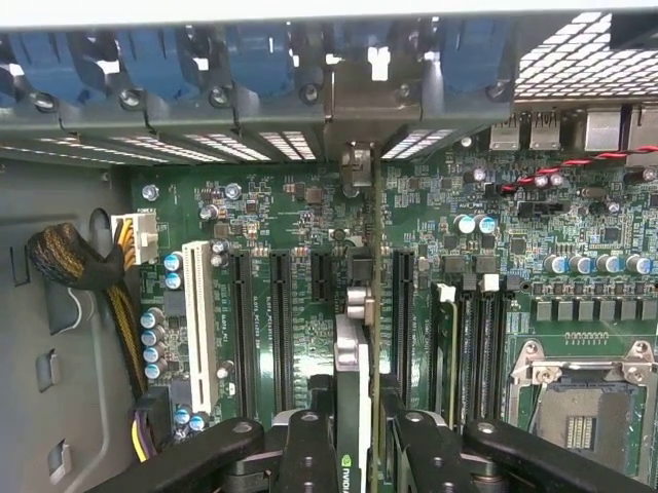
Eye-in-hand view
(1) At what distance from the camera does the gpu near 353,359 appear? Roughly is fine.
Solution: Roughly 136 millimetres.
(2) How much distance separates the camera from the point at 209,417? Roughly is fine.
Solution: The camera is 220 millimetres from the point at 209,417.
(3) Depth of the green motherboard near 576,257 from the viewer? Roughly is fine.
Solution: Roughly 201 millimetres.
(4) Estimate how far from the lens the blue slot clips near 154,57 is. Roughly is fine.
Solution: Roughly 77 millimetres.
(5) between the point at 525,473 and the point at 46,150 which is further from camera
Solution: The point at 46,150 is farther.
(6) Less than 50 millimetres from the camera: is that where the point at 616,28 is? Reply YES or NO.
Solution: NO
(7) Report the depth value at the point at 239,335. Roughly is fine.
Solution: It's 212 millimetres away.
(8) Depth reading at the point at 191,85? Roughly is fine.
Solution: Looks like 84 millimetres.
